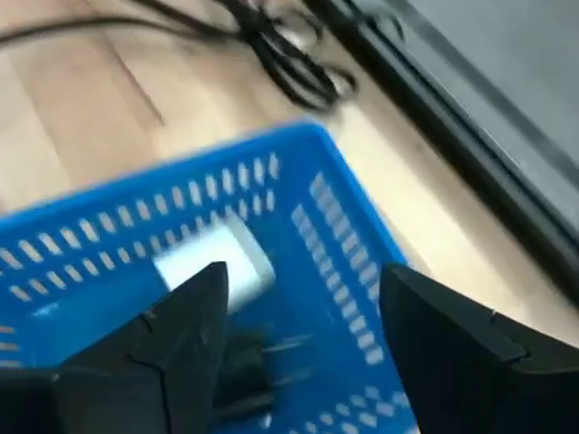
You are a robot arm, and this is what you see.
The photo places point <409, 53> at a depth of 27.4 cm.
Measured point to point, point <409, 53> and point <456, 364> are 24.6 cm apart.
Point <204, 169> sits 16.6 cm from the camera.
The depth gap between point <384, 245> and the farther point <513, 238> is 7.7 cm.
Between point <302, 325> and point <456, 364>, the one that lies farther from the camera is point <302, 325>.
Point <63, 133> lies at roughly 21.9 cm from the camera.
